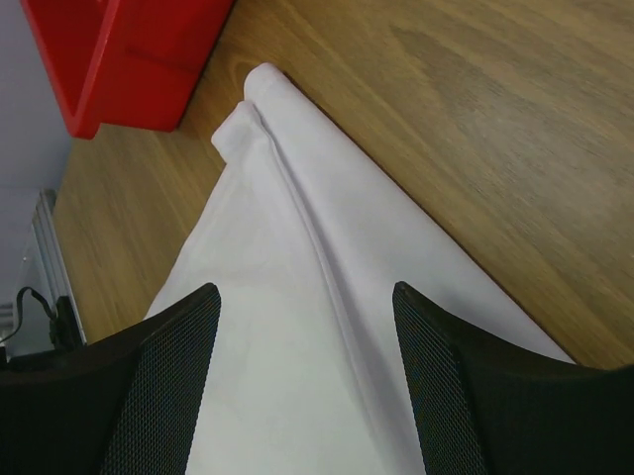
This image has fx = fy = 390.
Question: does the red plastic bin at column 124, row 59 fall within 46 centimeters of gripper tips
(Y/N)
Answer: Y

